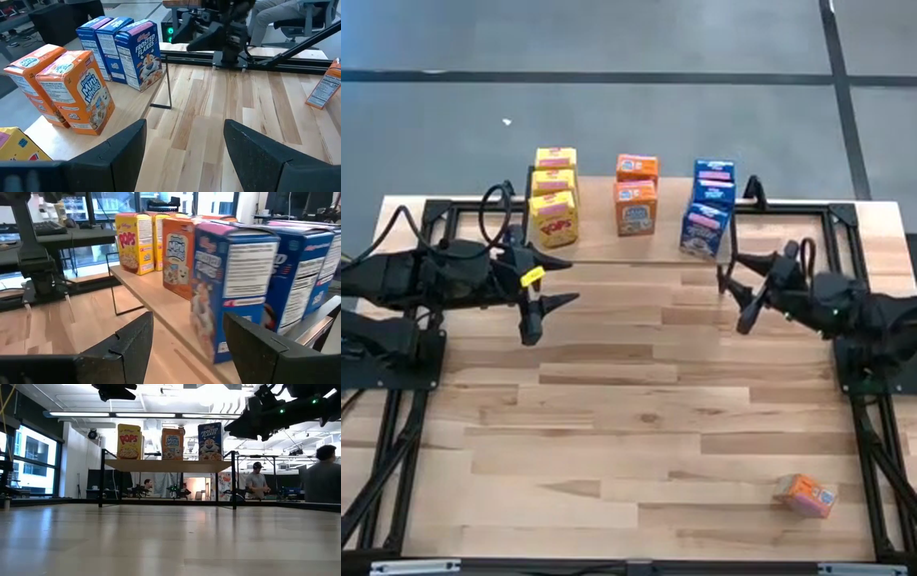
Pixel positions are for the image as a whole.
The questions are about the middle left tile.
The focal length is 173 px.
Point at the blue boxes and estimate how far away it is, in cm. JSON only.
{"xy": [234, 288], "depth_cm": 13.4}
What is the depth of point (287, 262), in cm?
14.1
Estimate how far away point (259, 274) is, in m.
0.132
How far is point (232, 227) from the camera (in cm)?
13.3
